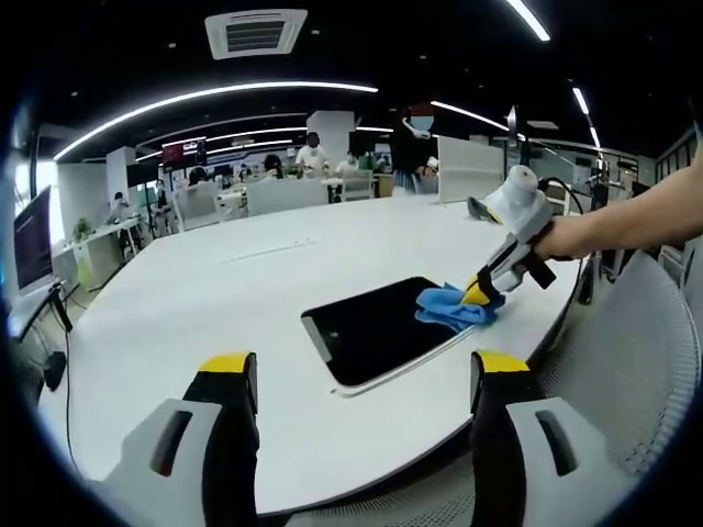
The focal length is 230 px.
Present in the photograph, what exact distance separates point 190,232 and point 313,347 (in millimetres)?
997

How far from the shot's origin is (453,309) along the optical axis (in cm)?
29.3

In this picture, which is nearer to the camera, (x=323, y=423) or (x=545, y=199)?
(x=323, y=423)

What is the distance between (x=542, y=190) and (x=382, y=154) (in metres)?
5.004

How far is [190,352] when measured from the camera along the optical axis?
0.235m

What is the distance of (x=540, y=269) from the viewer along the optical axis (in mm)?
197

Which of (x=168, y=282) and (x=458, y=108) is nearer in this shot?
(x=168, y=282)

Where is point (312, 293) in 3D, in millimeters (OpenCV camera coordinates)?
(-80, 60, 386)

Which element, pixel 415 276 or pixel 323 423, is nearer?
pixel 323 423

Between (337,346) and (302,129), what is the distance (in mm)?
6161

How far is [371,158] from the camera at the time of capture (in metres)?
3.775

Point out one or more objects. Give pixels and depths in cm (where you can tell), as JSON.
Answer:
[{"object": "big white table", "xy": [198, 296], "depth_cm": 37.2}, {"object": "blue cloth", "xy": [448, 305], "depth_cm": 30.1}, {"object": "dark mirror", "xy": [379, 327]}]

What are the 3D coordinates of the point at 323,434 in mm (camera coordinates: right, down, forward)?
(-32, 153, 159)

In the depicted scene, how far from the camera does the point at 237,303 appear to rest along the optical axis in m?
0.355

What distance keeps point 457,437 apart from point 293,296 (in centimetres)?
31.7

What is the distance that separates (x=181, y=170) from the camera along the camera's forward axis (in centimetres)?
213.2

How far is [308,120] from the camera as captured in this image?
5.083 meters

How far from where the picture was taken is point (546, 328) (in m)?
0.251
